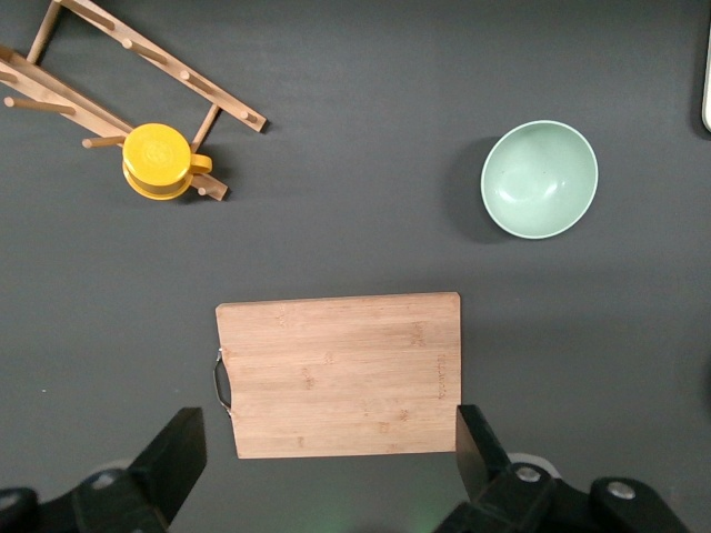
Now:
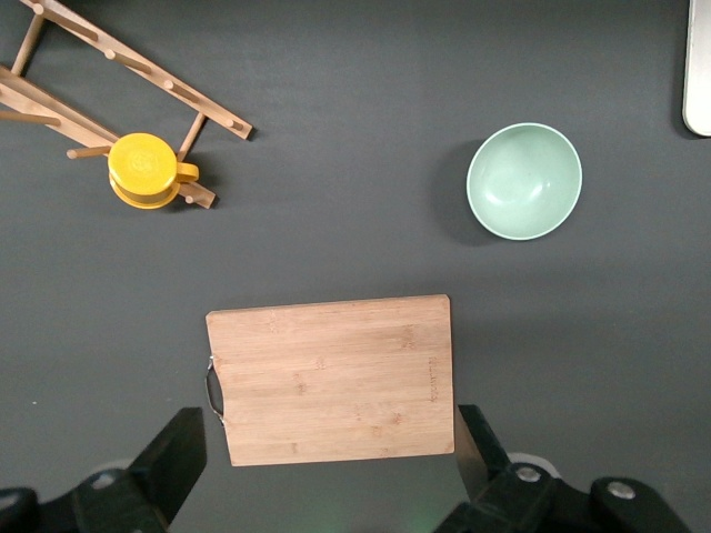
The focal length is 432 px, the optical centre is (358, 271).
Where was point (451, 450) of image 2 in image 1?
[455, 448]
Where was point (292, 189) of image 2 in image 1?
[305, 183]
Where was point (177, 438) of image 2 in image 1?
on the gripper
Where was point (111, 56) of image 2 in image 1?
[128, 45]
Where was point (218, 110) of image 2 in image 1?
[232, 102]
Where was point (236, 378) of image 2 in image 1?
[244, 370]
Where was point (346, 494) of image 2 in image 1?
[351, 489]
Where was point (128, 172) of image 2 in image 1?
[142, 163]
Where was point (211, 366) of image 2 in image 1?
[220, 359]
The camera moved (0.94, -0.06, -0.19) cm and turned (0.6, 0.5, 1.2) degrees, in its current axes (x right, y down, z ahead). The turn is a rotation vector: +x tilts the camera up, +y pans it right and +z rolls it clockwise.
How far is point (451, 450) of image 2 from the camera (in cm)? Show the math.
Match in image 1: (455, 448)
Lens distortion: small
With the camera's turn undone = (455, 448) rotated by (-0.6, -0.5, -1.2) degrees = (455, 451)
Shift in x = 455 − 451 = 4 px, too small to triangulate
Depth ≈ 62.6 cm
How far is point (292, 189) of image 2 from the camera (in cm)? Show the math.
Match in image 1: (305, 183)
Lens distortion: small
With the camera's turn undone = (305, 183) rotated by (-0.6, -0.5, -1.2) degrees = (299, 189)
Shift in x = 299 − 292 = 7 px, too small to triangulate
Depth ≈ 55.9 cm
